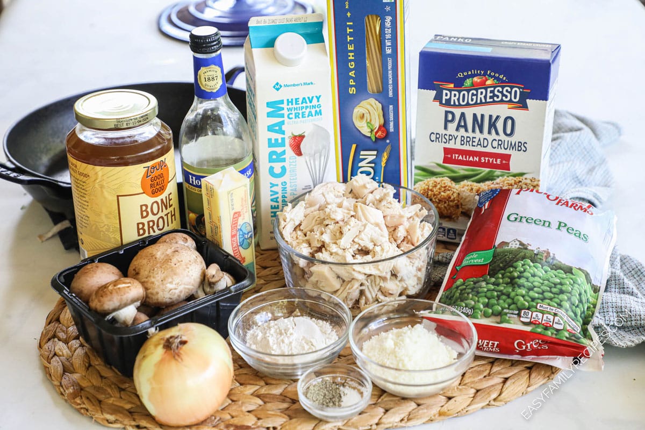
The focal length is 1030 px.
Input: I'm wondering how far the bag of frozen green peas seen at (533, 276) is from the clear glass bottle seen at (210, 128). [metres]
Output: About 0.334 metres
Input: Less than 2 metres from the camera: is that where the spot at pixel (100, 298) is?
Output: Yes
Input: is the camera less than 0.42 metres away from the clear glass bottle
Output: No
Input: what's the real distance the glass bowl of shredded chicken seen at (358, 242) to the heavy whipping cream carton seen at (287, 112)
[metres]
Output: About 0.154 metres
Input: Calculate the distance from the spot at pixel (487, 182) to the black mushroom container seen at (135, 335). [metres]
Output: About 0.399 metres
